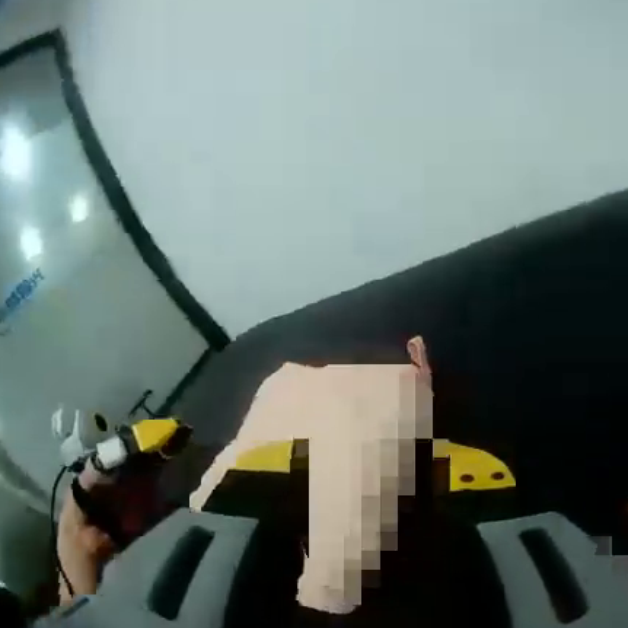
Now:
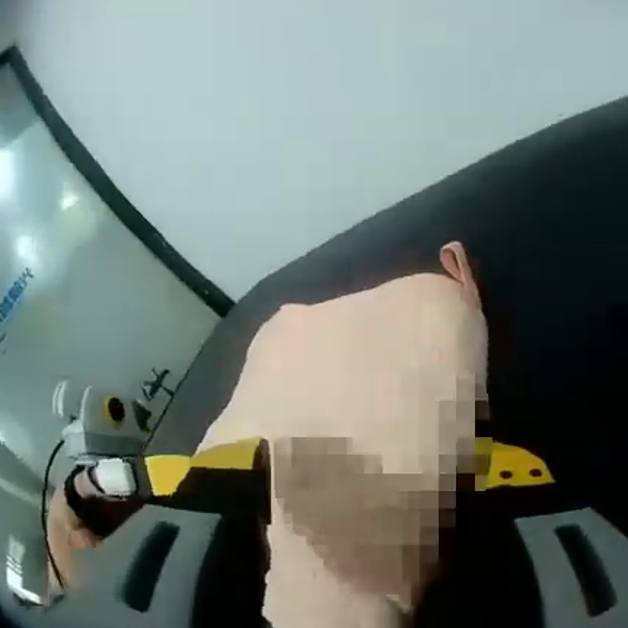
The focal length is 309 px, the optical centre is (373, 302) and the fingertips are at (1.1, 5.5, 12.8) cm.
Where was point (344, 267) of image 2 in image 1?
[337, 329]
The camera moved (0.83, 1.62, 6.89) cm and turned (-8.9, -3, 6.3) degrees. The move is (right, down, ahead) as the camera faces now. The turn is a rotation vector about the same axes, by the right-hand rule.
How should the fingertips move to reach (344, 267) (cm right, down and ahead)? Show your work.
In image 1: (337, 329)
Lens distortion: small
With the camera's turn undone = (337, 329) rotated by (8.9, 3, -6.3) degrees = (354, 284)
Parallax in y = 284 − 267 = 17 px
Pixels from centre = 284 − 302 = -18 px
Depth = (focal length × move down − pixels from centre × move ahead) ÷ parallax = (309 × 1.62 − (-18) × 6.89) ÷ 17 = (500.58 − (-124.02)) ÷ 17 = 624.6 ÷ 17 = 36.7 cm
Right of the camera = (x − centre x) × depth ÷ focal length = (344 − 373) × 36.7 ÷ 309 = -3.4 cm
Down from the camera = (y − centre y) × depth ÷ focal length = (267 − 302) × 36.7 ÷ 309 = -4.2 cm
From the fingertips = (right, down, depth) − fingertips = (-3.4, -4.2, 36.7) − (1.1, 5.5, 12.8) = (-4.5, -9.7, 23.9) cm
Between the fingers? no
